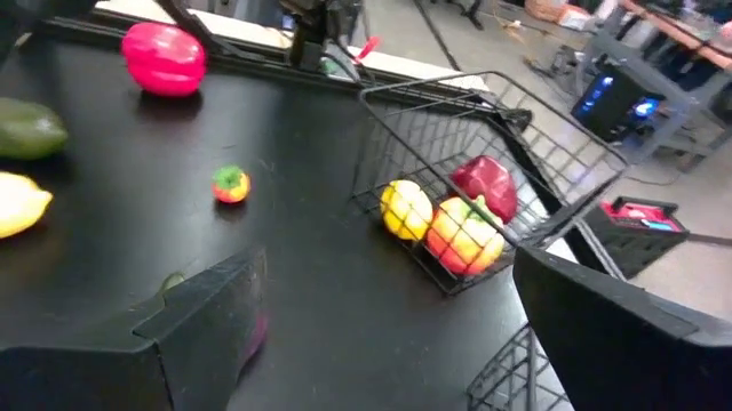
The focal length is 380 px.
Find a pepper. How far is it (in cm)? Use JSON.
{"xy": [482, 177], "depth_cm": 42.9}
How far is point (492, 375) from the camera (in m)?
0.34
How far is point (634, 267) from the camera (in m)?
1.68
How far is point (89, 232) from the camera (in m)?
0.31
